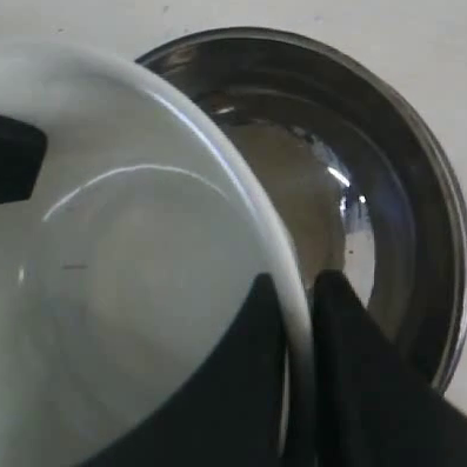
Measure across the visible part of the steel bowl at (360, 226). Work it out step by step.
Actual size ≈ 11.4 cm
Opposite edges: (233, 28), (465, 337)
Apparent size = √((465 - 233)² + (337 - 28)²) = 386 px
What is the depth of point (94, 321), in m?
0.163
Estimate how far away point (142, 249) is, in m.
0.160
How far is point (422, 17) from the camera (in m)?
0.238
